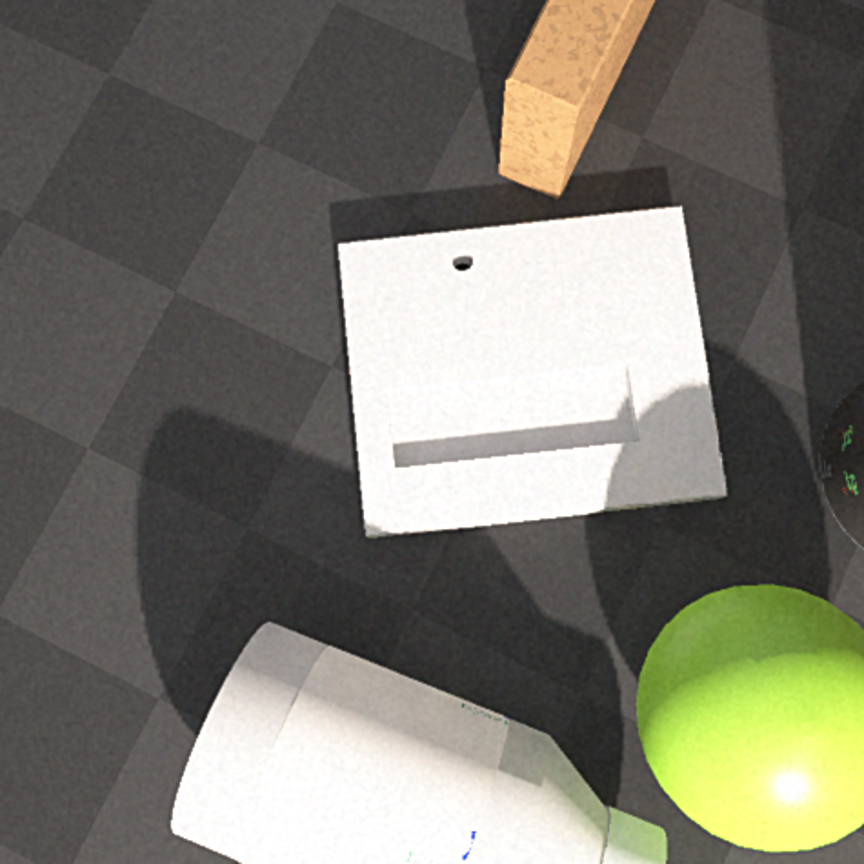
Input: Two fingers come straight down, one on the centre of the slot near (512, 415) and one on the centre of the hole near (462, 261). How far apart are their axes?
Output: about 4 centimetres
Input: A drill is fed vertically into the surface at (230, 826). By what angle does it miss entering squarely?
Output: about 36°
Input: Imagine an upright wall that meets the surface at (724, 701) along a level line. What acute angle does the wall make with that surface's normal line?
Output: about 36°
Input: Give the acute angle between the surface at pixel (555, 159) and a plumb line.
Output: about 0°
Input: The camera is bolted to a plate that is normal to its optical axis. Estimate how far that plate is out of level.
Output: about 10°
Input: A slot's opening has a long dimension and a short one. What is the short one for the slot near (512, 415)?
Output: about 2 centimetres
